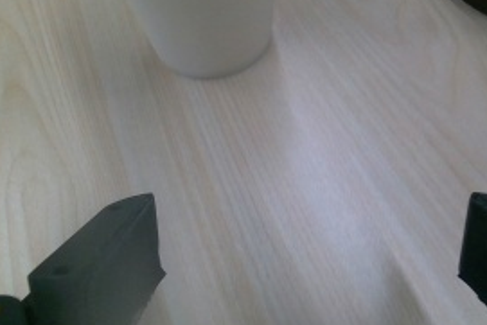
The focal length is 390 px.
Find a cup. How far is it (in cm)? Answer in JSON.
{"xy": [203, 13], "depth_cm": 13.7}
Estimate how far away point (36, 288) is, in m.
0.06
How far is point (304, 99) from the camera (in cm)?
16.0
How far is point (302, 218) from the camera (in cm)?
13.9
